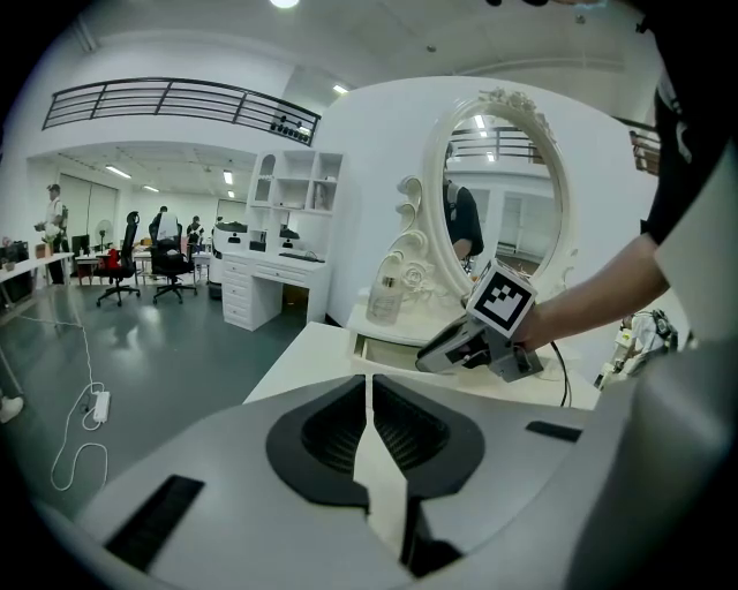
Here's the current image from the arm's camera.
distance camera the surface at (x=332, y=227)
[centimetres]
Looks like 164.3 centimetres.
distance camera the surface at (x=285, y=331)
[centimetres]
Looks like 169.5 centimetres.
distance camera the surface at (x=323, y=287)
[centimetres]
Looks like 171.7 centimetres.
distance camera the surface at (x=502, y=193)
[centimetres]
Looks like 201.8 centimetres.
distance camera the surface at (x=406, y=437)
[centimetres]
Looks like 7.2 centimetres.
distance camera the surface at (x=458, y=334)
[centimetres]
Looks like 23.3 centimetres.
